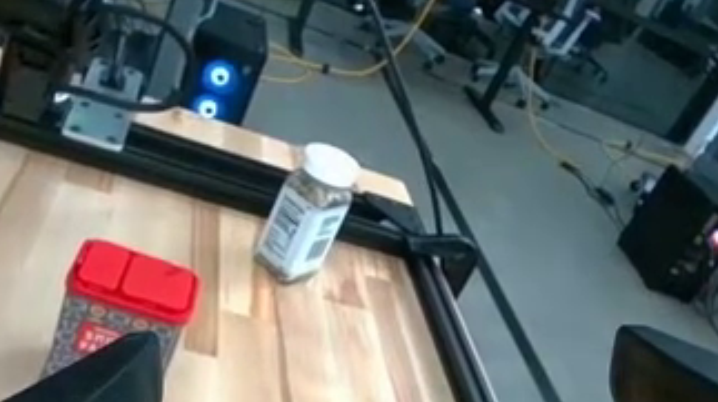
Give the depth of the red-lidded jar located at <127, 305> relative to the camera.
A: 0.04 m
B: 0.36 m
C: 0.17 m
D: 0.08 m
B
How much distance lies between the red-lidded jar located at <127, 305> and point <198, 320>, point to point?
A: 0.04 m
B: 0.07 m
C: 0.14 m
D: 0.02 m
C
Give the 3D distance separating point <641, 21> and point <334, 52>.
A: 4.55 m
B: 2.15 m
B
